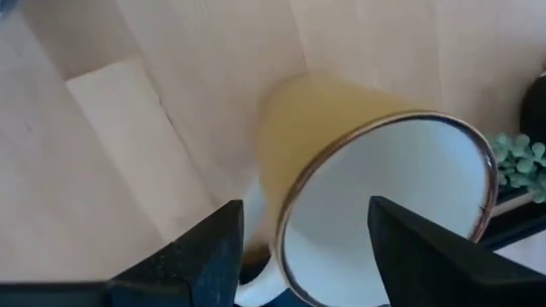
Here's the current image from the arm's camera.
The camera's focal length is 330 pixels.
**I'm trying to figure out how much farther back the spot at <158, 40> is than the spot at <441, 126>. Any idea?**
7.5 centimeters.

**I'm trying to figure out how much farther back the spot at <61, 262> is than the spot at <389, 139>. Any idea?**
11.6 centimeters.

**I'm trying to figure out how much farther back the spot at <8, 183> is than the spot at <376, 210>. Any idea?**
10.9 centimeters.

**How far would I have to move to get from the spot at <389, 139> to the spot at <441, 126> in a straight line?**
1.9 centimeters.

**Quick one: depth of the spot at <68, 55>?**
18.7 centimeters.

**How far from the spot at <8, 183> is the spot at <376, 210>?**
22.9 centimeters.

